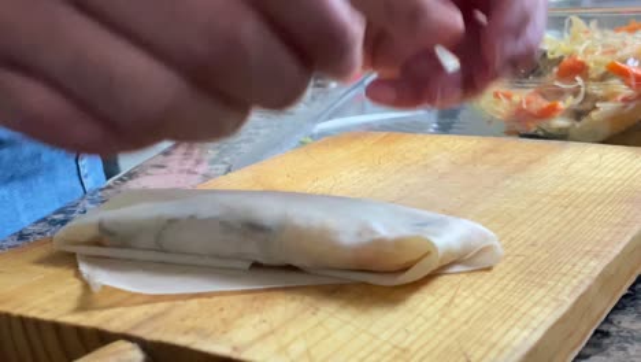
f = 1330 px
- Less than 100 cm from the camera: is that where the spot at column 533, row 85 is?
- Yes
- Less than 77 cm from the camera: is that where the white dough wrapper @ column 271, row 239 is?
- Yes
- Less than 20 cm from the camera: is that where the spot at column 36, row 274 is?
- No
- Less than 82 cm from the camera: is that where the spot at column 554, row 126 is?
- Yes
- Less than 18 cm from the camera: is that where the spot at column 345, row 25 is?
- No
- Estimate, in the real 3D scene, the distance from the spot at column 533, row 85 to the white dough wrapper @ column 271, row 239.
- About 21.1 cm.
